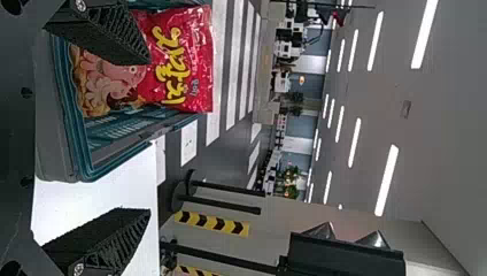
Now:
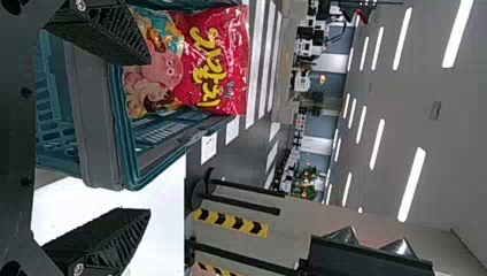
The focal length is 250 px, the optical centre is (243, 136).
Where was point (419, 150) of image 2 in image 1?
[393, 146]
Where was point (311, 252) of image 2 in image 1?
[291, 249]
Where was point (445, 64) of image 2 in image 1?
[413, 65]
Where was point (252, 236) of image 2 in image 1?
[233, 236]
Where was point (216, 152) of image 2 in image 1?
[196, 153]
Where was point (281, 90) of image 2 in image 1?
[262, 91]
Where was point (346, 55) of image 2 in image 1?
[324, 57]
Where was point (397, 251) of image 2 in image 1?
[372, 243]
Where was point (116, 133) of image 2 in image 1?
[67, 126]
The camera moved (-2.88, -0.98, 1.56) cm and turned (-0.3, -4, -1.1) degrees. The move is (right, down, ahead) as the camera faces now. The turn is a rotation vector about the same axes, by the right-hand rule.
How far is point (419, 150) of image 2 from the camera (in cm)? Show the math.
Same point in image 1: (393, 146)
Lens distortion: small
Without the rotation = (393, 146) rotated by (0.3, 4, 1.1) degrees = (418, 148)
Parallax in y = 148 − 150 = -2 px, too small to triangulate
Estimated depth ≈ 365.9 cm
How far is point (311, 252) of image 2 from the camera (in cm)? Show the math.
Same point in image 1: (291, 249)
Lens distortion: small
Without the rotation = (291, 249) rotated by (0.3, 4, 1.1) degrees = (307, 250)
Parallax in x = 307 − 311 = -4 px, too small to triangulate
Estimated depth ≈ 163.1 cm
